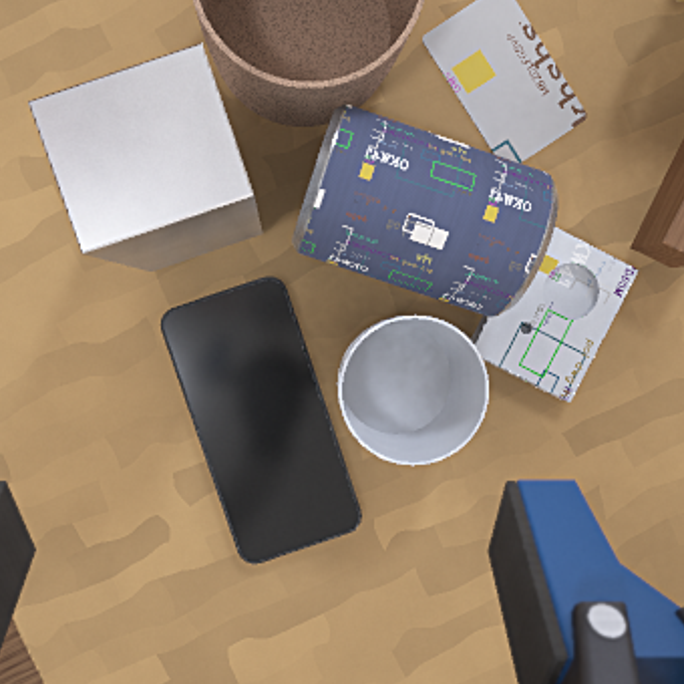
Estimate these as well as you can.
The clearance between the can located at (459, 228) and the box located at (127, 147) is 16 millimeters.
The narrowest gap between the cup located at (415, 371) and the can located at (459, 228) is 11 millimeters.
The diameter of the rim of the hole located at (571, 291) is 30 millimeters.
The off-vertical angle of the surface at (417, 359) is 90°.
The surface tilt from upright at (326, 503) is 90°.
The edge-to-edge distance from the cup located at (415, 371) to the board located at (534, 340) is 11 millimeters.
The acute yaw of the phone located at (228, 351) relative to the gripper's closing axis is 72°.
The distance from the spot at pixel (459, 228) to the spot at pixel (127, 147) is 146 millimeters.
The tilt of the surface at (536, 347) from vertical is 90°.
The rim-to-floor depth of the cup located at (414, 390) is 49 millimeters.
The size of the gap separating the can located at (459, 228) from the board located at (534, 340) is 4 millimeters.
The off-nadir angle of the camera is 6°.
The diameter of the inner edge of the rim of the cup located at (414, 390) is 68 millimeters.
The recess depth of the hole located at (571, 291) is 6 millimeters.
